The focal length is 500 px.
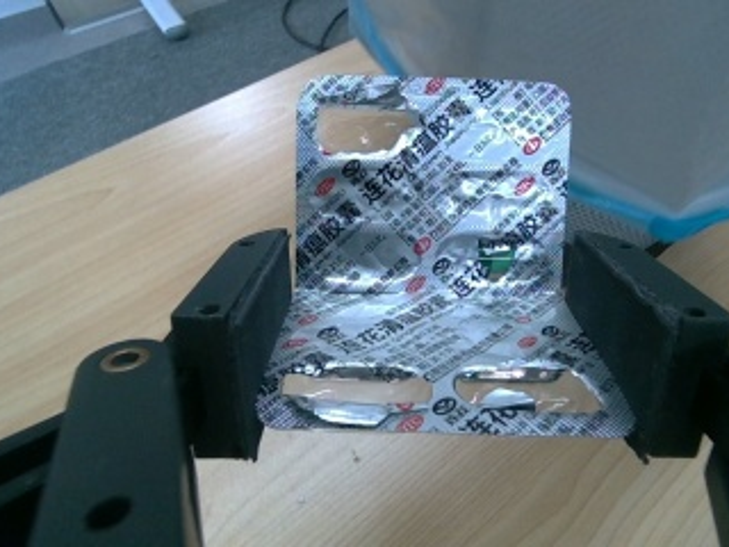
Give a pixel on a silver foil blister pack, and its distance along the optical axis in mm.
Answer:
(433, 258), 131 mm

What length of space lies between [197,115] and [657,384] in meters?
0.400

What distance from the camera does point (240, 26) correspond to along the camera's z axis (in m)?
1.466

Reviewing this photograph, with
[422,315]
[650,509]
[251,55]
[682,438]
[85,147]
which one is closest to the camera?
[682,438]

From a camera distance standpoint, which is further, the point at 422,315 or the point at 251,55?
the point at 251,55

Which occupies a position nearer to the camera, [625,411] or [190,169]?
[625,411]

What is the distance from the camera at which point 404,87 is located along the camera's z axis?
128mm

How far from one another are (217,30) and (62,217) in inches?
51.48

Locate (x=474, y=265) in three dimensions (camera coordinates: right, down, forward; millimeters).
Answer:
(30, -2, 130)

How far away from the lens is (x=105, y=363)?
75mm

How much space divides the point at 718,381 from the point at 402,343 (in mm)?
55

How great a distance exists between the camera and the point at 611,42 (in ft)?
0.499

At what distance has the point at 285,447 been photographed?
0.897 feet

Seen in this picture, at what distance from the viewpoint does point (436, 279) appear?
0.131 metres

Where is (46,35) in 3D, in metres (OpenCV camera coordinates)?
(-0.883, -0.665, 1.436)

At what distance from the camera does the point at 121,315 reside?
316 millimetres

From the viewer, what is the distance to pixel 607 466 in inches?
10.32

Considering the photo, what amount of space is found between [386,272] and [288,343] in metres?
0.040
